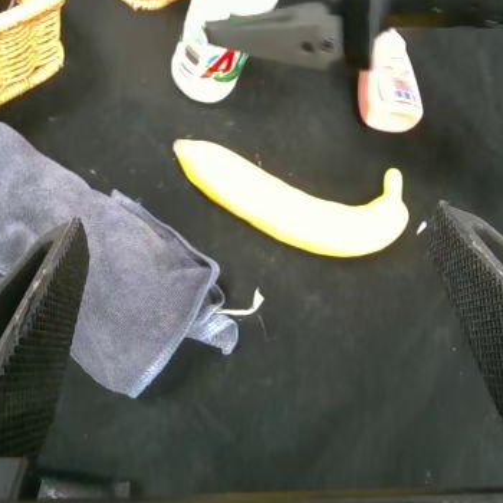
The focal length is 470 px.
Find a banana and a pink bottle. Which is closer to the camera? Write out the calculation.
Banana: at (331, 229), depth ≈ 31.5 cm
Pink bottle: at (388, 86), depth ≈ 38.9 cm
Depths: 31.5 < 38.9
Closer to the camera: banana
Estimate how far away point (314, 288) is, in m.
0.326
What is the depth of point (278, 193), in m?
0.313
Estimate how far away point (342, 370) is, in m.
0.308
